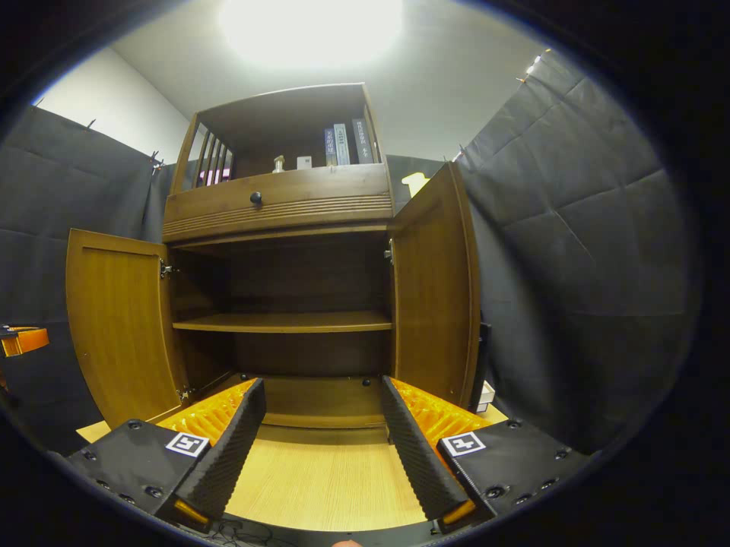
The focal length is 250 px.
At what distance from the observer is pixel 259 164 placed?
0.772m

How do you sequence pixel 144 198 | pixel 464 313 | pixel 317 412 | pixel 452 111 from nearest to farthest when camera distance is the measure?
1. pixel 464 313
2. pixel 317 412
3. pixel 144 198
4. pixel 452 111

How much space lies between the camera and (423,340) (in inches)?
12.82

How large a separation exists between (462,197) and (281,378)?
829 mm

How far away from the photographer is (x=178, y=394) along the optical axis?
404 mm

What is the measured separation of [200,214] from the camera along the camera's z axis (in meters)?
0.449

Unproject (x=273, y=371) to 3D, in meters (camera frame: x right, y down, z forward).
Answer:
(-0.322, 0.411, 0.778)

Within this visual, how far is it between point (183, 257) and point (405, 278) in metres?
0.539

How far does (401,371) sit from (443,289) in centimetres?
24.5

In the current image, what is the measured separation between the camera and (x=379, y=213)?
18.51 inches

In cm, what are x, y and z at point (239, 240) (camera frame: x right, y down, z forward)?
(-26.1, -8.1, 45.9)

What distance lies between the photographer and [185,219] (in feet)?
1.456

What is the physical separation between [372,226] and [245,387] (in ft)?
1.335

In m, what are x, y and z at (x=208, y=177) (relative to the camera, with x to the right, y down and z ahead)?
(-0.511, -0.381, 0.643)

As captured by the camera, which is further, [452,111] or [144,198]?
[452,111]

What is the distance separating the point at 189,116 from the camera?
1.120 metres

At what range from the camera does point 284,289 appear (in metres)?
0.741

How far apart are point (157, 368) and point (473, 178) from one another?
1.560 meters

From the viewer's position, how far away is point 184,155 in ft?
1.619

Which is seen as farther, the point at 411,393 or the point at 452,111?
the point at 452,111

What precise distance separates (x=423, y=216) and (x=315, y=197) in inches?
10.32

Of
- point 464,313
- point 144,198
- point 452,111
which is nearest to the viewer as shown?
point 464,313

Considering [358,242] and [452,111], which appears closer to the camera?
[358,242]
